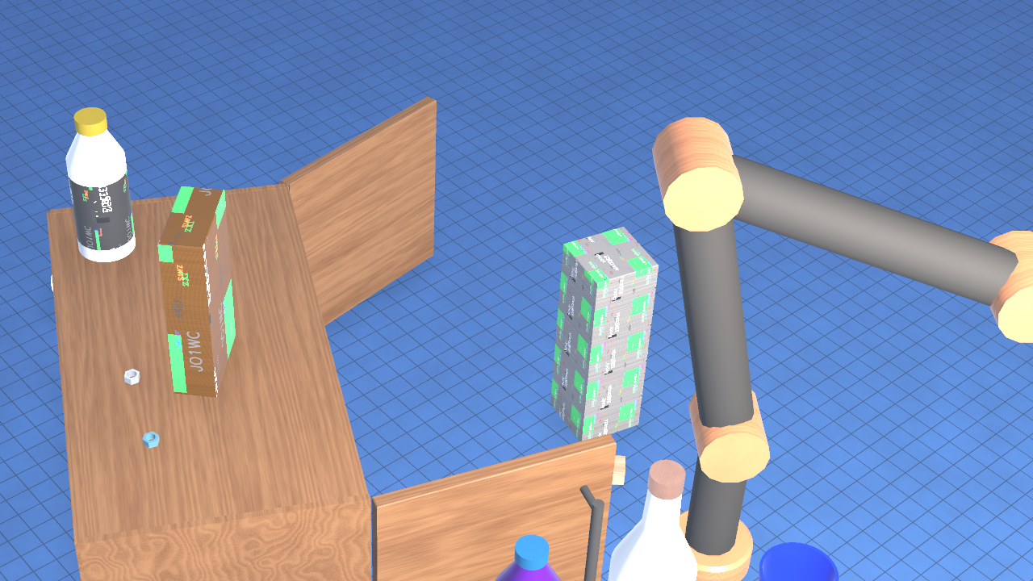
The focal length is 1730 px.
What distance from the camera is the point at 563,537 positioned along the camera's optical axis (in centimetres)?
161.3

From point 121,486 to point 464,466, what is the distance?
0.457 metres

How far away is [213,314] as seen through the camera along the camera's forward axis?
60.33 inches

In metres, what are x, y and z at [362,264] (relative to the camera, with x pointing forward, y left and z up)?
(2.006, 0.179, 0.030)

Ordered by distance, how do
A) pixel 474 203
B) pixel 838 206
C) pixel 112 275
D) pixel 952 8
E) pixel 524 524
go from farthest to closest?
pixel 952 8 > pixel 474 203 > pixel 112 275 > pixel 524 524 > pixel 838 206

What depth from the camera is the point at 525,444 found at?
6.152 ft

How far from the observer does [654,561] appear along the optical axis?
4.813 ft

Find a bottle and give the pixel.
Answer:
(99, 190)

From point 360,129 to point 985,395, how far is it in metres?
0.888

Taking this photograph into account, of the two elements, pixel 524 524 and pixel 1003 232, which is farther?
pixel 1003 232

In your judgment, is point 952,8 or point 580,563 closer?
point 580,563

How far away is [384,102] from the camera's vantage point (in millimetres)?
2372

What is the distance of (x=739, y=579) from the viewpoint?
1.732 m

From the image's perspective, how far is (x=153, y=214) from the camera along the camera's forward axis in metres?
1.783

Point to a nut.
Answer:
[130,374]

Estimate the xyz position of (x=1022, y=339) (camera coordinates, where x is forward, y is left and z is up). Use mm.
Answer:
(1475, -432, -42)

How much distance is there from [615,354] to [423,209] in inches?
14.15

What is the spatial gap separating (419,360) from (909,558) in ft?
1.919

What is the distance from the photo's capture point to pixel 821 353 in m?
2.012
